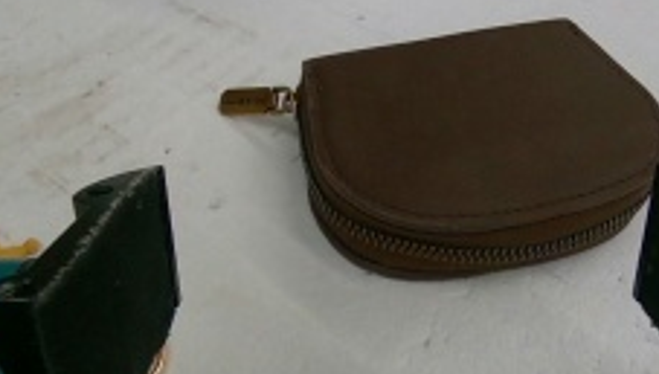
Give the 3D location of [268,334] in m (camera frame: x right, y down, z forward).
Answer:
(-0.016, 0.040, 0.168)

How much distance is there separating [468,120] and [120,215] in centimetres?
12.0

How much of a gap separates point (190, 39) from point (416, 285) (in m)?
0.147

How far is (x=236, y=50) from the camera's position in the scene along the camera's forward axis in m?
0.258

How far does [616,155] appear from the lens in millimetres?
174

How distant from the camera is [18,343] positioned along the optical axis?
70 millimetres

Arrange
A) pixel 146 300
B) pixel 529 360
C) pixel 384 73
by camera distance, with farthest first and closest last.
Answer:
pixel 384 73 > pixel 529 360 > pixel 146 300

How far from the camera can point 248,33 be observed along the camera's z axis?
266 mm

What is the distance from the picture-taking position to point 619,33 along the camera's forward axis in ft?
0.862

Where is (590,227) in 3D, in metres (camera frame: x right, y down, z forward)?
(0.072, 0.011, 0.170)

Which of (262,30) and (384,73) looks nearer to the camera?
(384,73)

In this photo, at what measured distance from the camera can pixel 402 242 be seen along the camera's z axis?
0.169 meters

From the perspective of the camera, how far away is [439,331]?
6.58 inches

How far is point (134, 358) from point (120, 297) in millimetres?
10

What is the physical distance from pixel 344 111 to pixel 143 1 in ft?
0.459

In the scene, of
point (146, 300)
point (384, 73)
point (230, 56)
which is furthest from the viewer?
point (230, 56)

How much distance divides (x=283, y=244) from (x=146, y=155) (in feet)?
0.204

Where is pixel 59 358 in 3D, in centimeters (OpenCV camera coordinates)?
(-3.1, 2.0, 7.3)

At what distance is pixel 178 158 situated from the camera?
0.708 feet

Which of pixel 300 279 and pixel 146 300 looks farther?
pixel 300 279

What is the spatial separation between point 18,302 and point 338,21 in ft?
0.725

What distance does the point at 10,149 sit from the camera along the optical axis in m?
0.220
